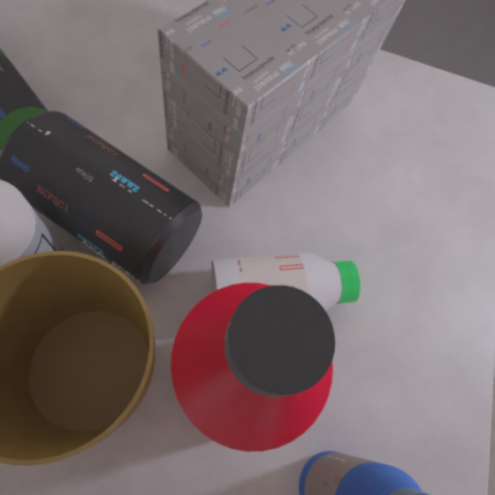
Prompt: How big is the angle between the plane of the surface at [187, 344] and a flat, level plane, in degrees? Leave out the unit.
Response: 62

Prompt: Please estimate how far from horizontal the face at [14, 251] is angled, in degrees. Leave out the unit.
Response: 89

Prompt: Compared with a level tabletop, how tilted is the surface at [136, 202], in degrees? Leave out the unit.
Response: 2

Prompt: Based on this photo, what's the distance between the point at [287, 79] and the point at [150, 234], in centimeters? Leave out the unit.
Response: 11.9

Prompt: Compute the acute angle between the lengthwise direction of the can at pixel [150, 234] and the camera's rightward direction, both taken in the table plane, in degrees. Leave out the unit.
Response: 33

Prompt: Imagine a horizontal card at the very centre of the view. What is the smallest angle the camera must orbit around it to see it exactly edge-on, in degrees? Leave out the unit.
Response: 67

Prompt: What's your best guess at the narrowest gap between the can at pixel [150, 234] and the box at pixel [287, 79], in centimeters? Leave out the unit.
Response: 2.9

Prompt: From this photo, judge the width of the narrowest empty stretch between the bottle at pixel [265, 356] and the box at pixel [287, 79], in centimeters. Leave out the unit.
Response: 10.0

